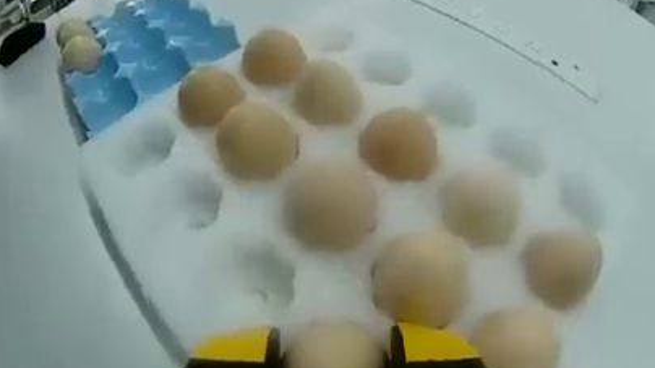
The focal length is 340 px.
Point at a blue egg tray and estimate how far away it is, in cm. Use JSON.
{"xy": [156, 36], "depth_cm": 25.7}
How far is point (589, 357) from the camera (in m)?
0.114
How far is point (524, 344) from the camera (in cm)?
10.3
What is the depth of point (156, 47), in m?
0.255
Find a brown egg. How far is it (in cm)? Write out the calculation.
Position in the image: (398, 140)
Endpoints: (359, 145), (436, 145)
Size in the image = 436 - 359 = 77 px
Actual size ≈ 4.0 cm
Distance from the camera = focal length · actual size / size in the image = 340 · 4.0 / 77 = 17.7 cm
